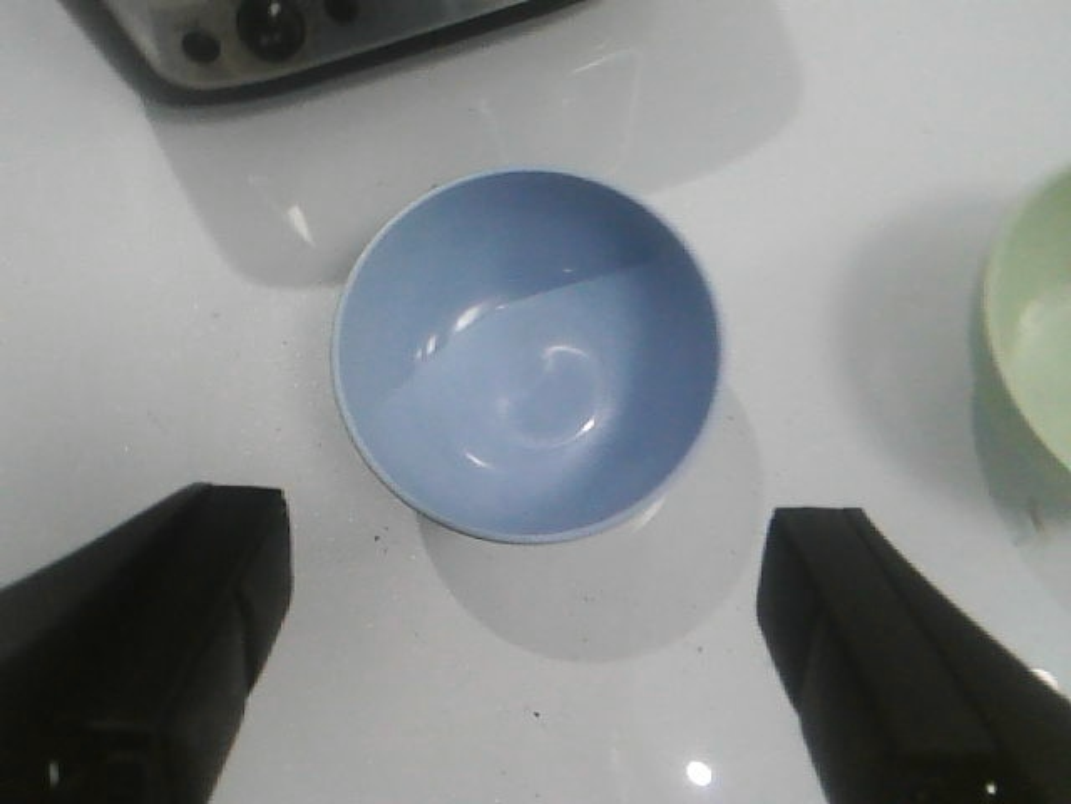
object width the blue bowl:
0.130 m
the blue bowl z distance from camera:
0.335 m
